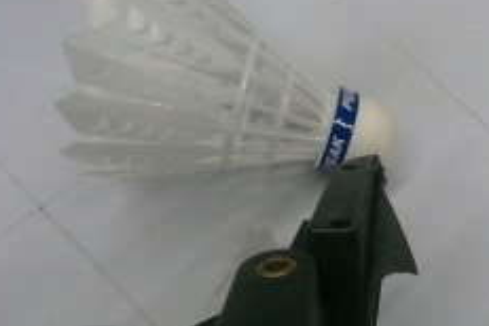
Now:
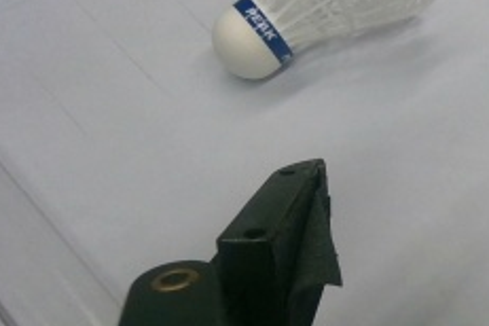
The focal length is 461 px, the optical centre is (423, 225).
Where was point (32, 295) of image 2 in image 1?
out of view
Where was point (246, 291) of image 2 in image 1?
on the gripper
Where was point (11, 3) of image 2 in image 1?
out of view
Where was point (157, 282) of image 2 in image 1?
on the gripper
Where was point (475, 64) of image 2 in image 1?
out of view
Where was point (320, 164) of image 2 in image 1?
on the gripper
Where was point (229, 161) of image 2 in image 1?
out of view
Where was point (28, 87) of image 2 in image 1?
out of view
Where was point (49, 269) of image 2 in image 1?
out of view
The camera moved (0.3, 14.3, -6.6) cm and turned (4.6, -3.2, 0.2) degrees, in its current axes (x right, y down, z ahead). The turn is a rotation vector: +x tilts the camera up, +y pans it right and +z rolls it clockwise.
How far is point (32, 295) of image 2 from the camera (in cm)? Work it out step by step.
In image 1: out of view, so can't triangulate
Estimated depth ≈ 14.3 cm
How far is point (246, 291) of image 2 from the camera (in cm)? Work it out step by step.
In image 1: it moves with the camera, so can't triangulate
Estimated depth ≈ 7.8 cm
